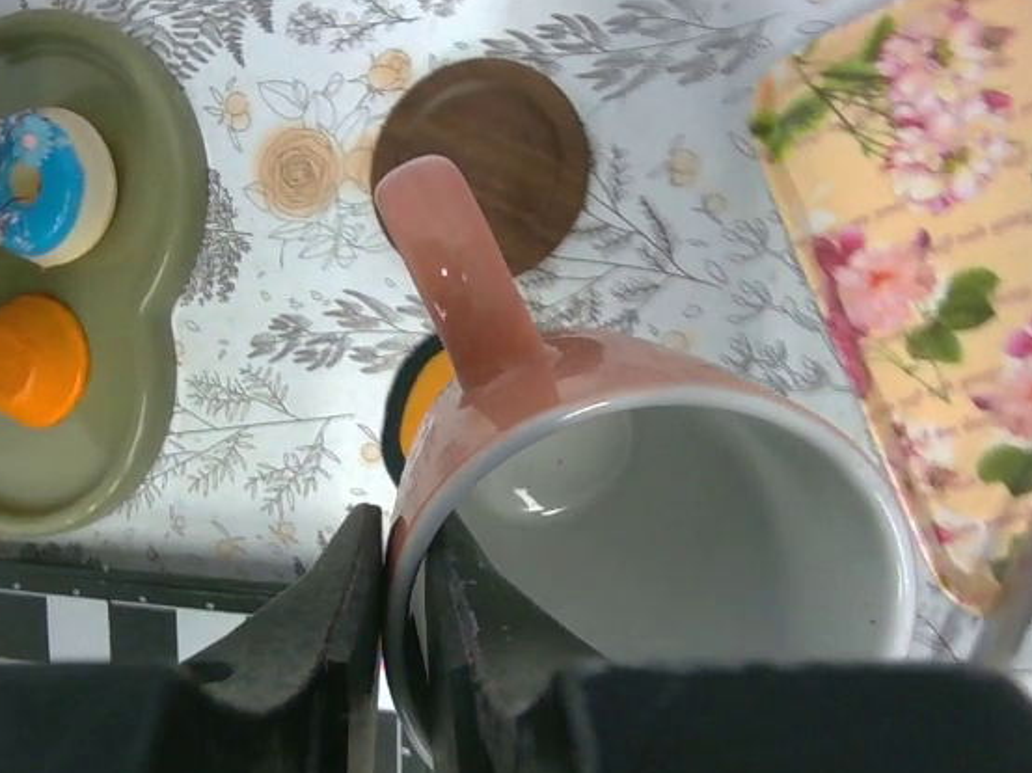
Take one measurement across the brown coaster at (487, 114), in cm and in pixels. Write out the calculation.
True span: about 8.7 cm
Edge pixels: (403, 98), (582, 206)
Span in the image = sqrt((582 - 403)^2 + (206 - 98)^2) = 209 px
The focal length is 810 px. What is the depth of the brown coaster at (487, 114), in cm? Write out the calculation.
Distance = focal length * true span / span in the image = 810 * 8.7 / 209 = 33.7 cm
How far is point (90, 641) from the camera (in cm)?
38.4
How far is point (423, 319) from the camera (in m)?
0.343
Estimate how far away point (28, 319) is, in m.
0.377
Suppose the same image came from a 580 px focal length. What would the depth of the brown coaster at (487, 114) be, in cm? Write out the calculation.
Distance = focal length * true span / span in the image = 580 * 8.7 / 209 = 24.1 cm
